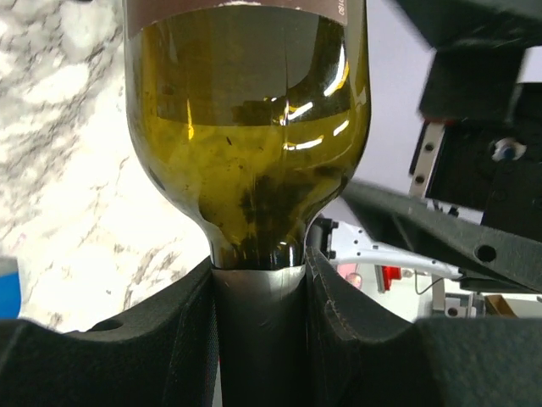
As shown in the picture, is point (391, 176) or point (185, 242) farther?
point (391, 176)

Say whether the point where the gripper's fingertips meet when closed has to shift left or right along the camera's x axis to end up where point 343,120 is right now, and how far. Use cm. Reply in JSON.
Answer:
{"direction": "right", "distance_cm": 2.1}

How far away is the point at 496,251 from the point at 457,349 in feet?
0.494

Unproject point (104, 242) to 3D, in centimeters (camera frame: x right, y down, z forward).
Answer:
(-17.3, 4.1, 38.4)

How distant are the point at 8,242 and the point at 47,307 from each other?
0.225 feet

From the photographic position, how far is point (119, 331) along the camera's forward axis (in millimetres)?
66

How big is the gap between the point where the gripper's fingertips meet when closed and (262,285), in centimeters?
4.6

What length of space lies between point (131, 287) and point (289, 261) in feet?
1.171

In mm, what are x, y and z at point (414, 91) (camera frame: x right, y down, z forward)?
(276, -214, 695)

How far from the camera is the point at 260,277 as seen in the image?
4.05 inches

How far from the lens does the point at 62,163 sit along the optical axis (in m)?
0.345

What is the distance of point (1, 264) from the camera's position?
0.925 ft

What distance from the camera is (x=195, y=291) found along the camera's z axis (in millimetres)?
95

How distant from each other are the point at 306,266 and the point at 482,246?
9.3cm

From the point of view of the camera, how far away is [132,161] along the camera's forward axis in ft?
1.371

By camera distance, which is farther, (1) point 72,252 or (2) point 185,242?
(2) point 185,242

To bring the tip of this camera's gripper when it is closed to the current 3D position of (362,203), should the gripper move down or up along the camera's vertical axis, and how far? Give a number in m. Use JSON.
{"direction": "up", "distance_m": 0.021}

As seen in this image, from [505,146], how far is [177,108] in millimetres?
188

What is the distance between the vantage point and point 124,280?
40.7 cm

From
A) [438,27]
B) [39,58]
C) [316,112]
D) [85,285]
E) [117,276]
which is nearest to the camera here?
[316,112]

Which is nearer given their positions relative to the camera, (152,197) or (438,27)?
(438,27)

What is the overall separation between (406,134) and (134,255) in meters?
0.580

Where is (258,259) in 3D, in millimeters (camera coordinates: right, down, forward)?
(-3, 16, 103)

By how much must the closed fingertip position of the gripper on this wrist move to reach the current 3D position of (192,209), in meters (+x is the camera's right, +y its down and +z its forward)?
(-0.019, -0.019, -0.049)

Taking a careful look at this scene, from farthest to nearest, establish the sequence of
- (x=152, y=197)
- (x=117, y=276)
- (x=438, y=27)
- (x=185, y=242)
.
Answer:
(x=185, y=242) → (x=152, y=197) → (x=117, y=276) → (x=438, y=27)

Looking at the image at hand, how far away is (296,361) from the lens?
105mm

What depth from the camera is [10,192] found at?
0.306 meters
